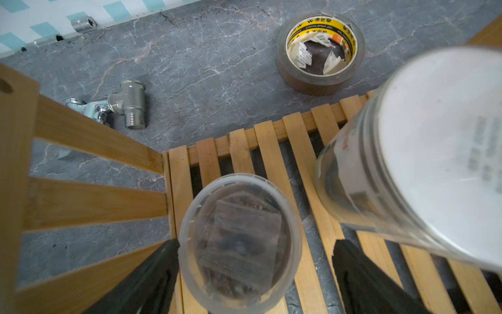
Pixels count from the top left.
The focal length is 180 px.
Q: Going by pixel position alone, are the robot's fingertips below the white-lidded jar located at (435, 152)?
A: yes
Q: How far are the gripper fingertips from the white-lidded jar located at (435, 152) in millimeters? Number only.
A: 90
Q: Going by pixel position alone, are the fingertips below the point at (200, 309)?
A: no
